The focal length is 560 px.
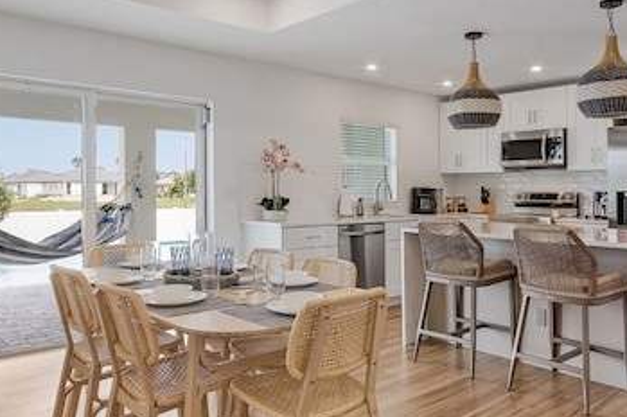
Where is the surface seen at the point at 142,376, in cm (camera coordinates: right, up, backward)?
(-60, -59, -210)

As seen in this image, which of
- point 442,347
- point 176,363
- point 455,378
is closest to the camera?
point 176,363

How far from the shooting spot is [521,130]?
20.0ft

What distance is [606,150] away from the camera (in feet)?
17.5

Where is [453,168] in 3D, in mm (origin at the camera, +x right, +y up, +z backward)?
(1787, 517, -6949)

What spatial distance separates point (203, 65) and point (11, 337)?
8.58 ft

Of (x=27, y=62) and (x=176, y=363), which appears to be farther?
(x=27, y=62)

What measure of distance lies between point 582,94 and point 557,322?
150 cm

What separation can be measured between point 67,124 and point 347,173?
2.91m

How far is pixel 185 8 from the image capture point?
391 cm

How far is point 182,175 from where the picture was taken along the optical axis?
5123 mm

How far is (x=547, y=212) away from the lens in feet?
19.9

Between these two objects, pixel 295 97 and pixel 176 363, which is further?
pixel 295 97

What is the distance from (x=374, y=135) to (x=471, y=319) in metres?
3.26

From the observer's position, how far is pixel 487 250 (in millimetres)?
4090

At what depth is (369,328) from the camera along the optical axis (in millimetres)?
2014

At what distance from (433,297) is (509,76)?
107 inches

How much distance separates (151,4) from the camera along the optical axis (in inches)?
148

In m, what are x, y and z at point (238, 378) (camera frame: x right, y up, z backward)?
(-0.28, -0.65, -2.24)

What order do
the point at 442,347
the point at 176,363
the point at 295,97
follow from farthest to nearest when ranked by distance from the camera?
1. the point at 295,97
2. the point at 442,347
3. the point at 176,363

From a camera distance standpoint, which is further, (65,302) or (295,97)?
(295,97)

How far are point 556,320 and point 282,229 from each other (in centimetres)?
240

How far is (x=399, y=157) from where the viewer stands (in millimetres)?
6654
